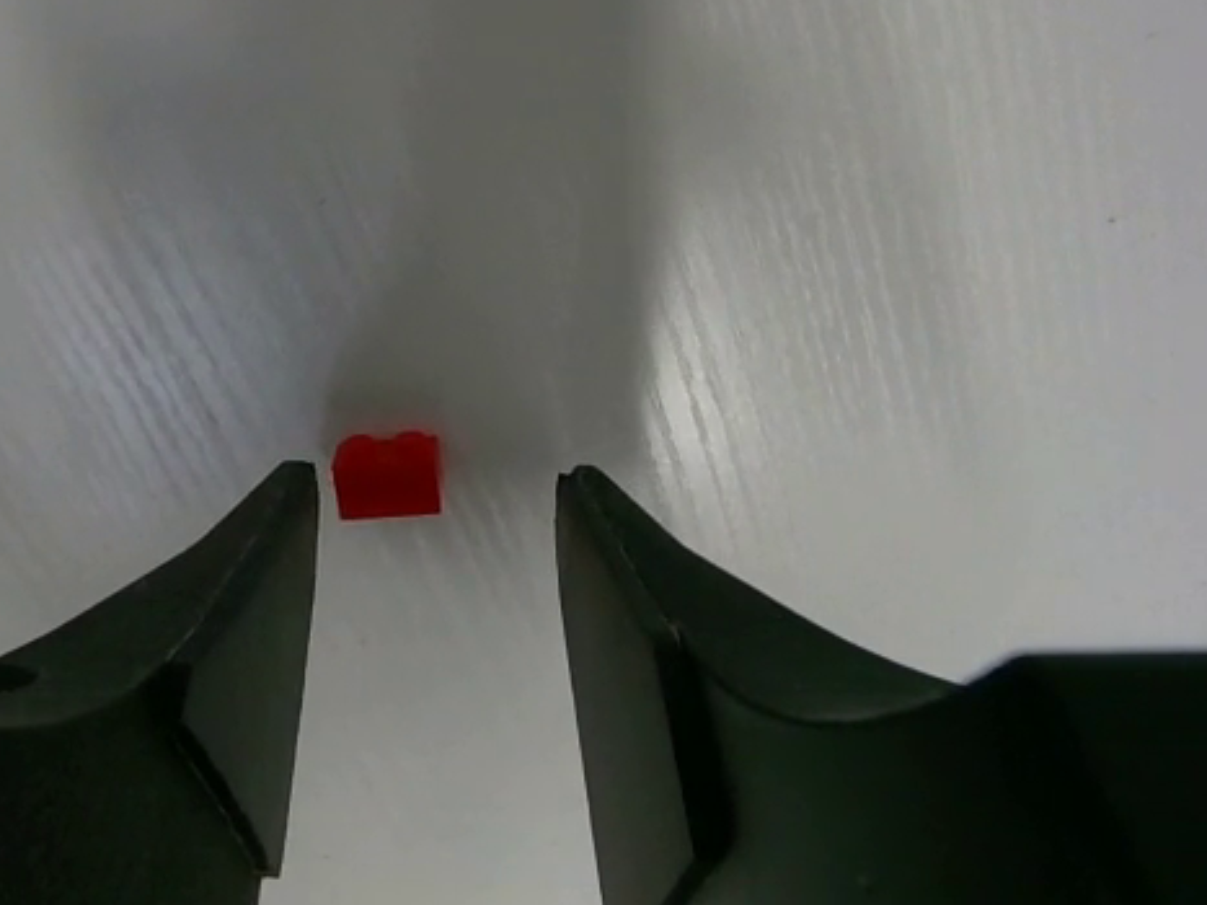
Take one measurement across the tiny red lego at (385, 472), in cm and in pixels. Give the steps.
Real span ≈ 1.3 cm
Edge pixels: (383, 436), (388, 519)
Span in the image = sqrt((388 - 383)^2 + (519 - 436)^2) = 83 px
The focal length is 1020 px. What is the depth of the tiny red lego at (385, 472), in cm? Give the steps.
Distance = focal length * real span / span in the image = 1020 * 1.3 / 83 = 16.0 cm
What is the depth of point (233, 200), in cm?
14.5
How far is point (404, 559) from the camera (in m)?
0.17
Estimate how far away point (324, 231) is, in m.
0.15
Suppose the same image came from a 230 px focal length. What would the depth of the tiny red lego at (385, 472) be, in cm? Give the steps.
Distance = focal length * real span / span in the image = 230 * 1.3 / 83 = 3.6 cm
